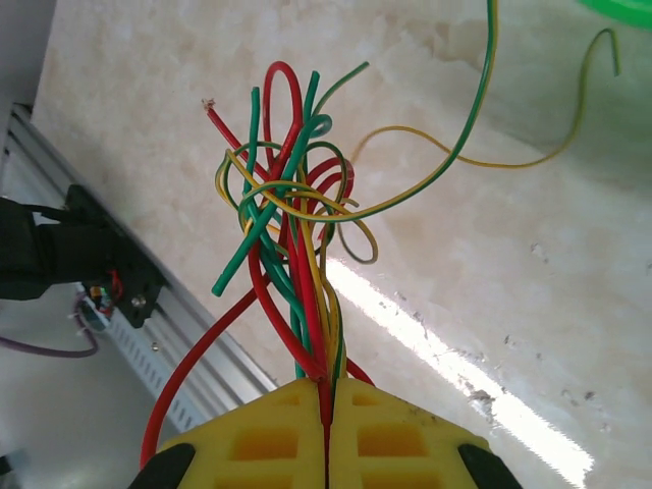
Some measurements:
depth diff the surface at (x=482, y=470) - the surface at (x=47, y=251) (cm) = -31.8
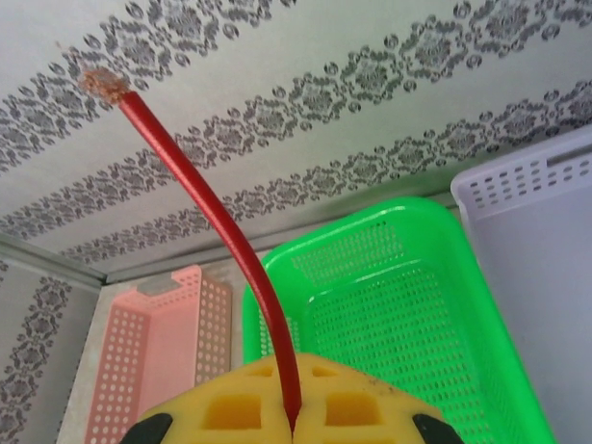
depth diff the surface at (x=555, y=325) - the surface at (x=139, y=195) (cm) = -20.7
